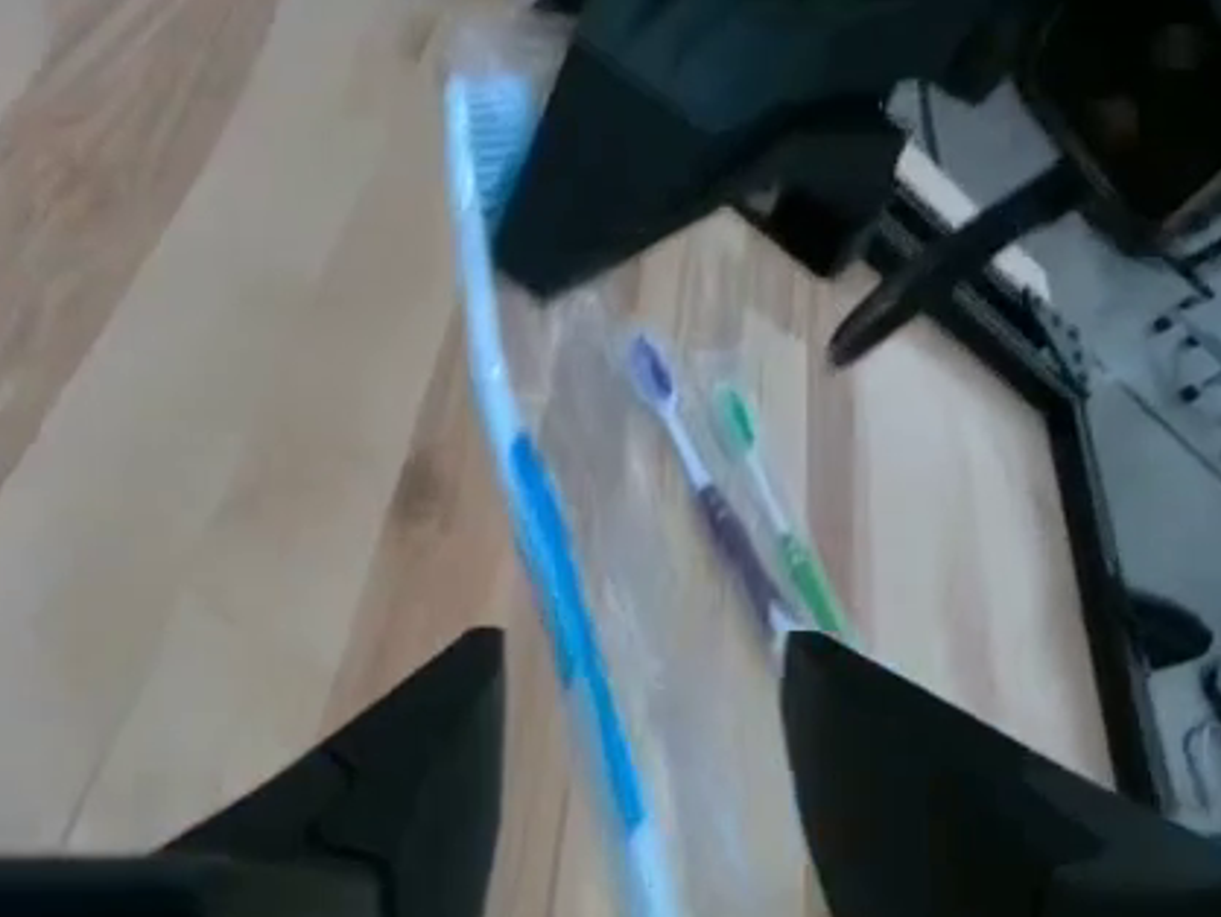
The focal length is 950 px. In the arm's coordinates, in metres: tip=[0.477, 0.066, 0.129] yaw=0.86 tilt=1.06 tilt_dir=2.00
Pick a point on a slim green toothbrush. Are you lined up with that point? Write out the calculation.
Slim green toothbrush: pixel (740, 439)
Where the gripper would land if it went straight down: (221, 868)
Offset right in the picture ≈ 0.165 m
Offset up in the picture ≈ 0.173 m
Picture right, in the arm's axes = (cos(yaw), sin(yaw)) = (cos(0.86), sin(0.86)) = (0.652, 0.758)
Picture up, in the arm's axes = (-sin(yaw), cos(yaw)) = (-0.758, 0.652)
Move = offset right × picture right + offset up × picture up = 0.165 × (0.652, 0.758) + 0.173 × (-0.758, 0.652) = (-0.024, 0.238) m
Target = tip + move = (0.477, 0.066) + (-0.024, 0.238) = (0.453, 0.304) m
Distance to move = √((-0.024)² + 0.238²) = 0.239 m
Lined up (within 0.02 m)? 0.239 ≥ 0.02, so no
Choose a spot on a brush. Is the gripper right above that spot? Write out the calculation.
Brush: pixel (655, 386)
Where the gripper would land if it went straight down: (221, 868)
Offset right in the picture ≈ 0.126 m
Offset up in the picture ≈ 0.183 m
Picture right, in the arm's axes = (cos(yaw), sin(yaw)) = (cos(0.86), sin(0.86)) = (0.652, 0.758)
Picture up, in the arm's axes = (-sin(yaw), cos(yaw)) = (-0.758, 0.652)
Move = offset right × picture right + offset up × picture up = 0.126 × (0.652, 0.758) + 0.183 × (-0.758, 0.652) = (-0.057, 0.215) m
Target = tip + move = (0.477, 0.066) + (-0.057, 0.215) = (0.420, 0.281) m
Distance to move = √((-0.057)² + 0.215²) = 0.222 m
Lined up (within 0.02 m)? 0.222 ≥ 0.02, so no
